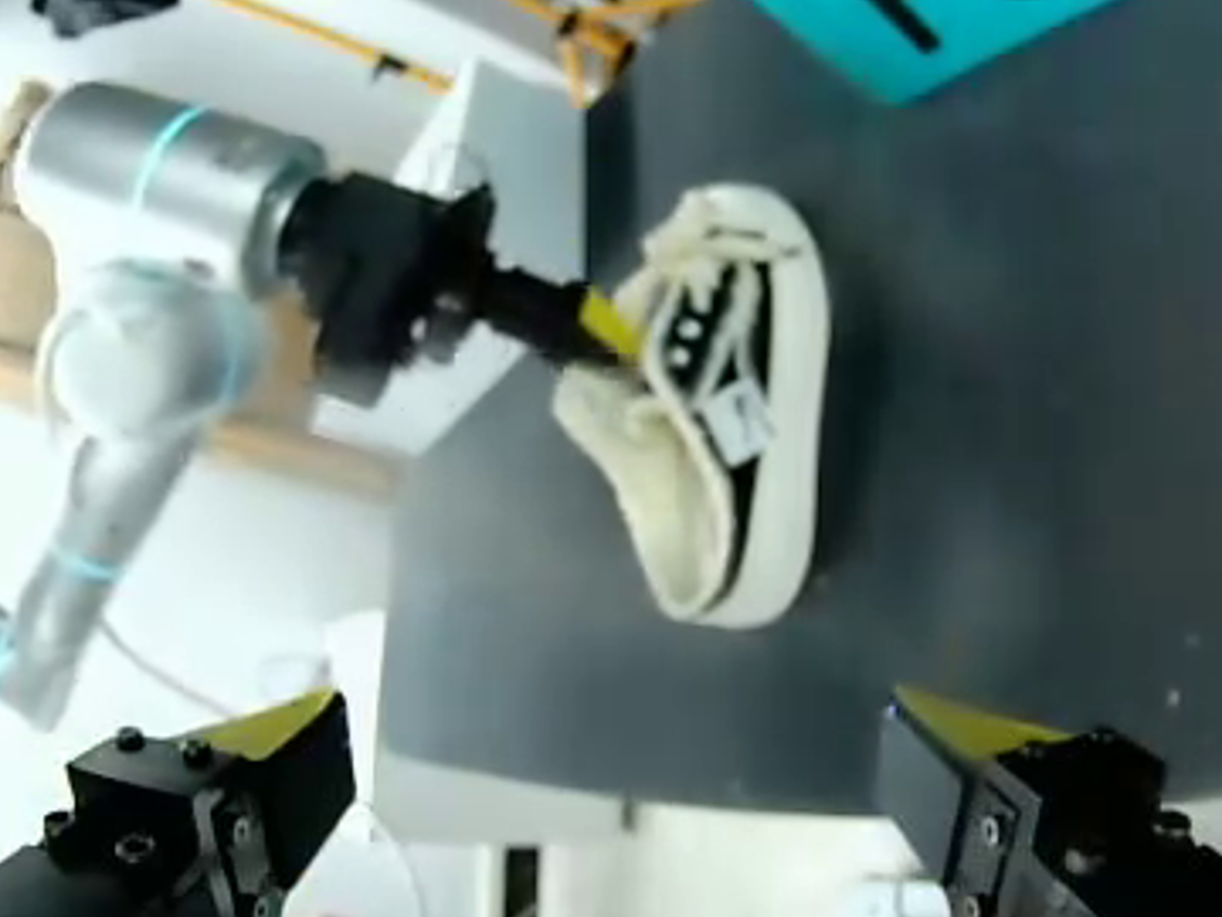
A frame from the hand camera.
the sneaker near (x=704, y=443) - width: 13.6 centimeters
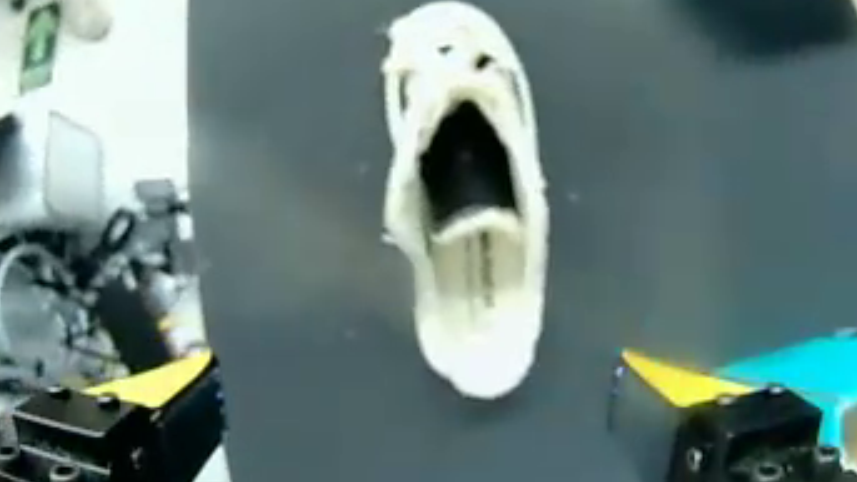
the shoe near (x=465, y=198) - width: 8.9 centimeters
